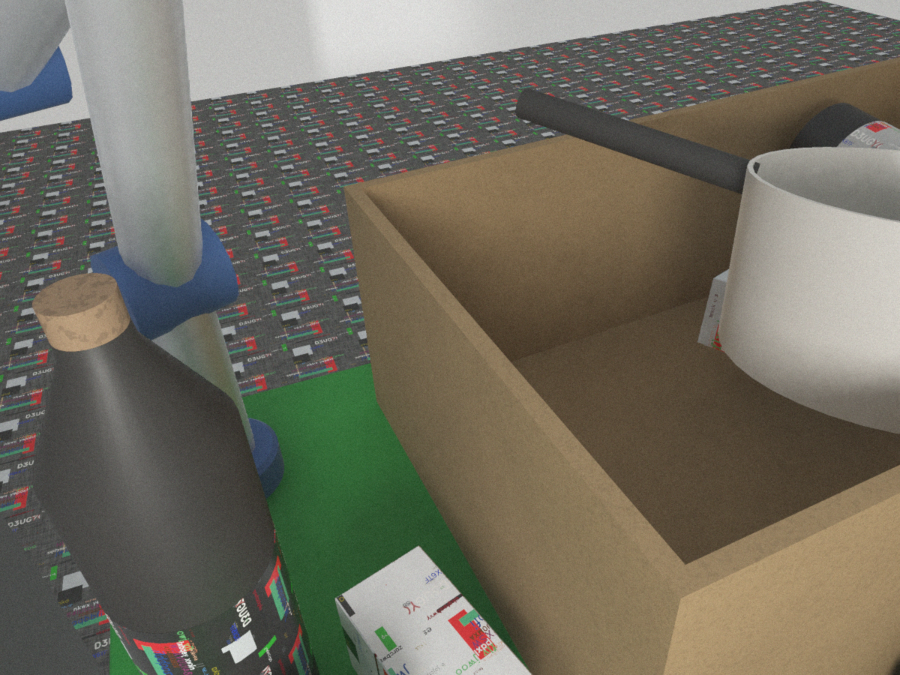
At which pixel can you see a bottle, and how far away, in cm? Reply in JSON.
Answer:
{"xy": [160, 497], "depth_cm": 28.8}

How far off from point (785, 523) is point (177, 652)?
10.86 inches

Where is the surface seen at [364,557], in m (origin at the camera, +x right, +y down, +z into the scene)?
(-0.065, 0.166, 0.544)

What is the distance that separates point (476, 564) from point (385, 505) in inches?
4.05

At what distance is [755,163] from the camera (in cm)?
46.8

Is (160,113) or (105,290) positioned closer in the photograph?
(105,290)

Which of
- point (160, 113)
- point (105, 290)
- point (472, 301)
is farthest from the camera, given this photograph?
point (472, 301)

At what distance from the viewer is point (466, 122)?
12.805 feet

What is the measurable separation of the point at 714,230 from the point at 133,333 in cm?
61.2

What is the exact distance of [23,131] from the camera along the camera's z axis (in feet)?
13.745

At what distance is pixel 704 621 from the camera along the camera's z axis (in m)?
0.276

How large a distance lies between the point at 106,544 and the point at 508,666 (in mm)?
218

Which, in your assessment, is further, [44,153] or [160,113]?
[44,153]

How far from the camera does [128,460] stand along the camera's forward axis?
11.11 inches

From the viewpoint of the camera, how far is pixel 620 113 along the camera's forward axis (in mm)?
3882

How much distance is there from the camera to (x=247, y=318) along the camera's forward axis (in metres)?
2.493

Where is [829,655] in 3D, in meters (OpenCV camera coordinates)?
(0.191, 0.160, 0.364)

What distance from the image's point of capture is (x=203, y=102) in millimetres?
4439
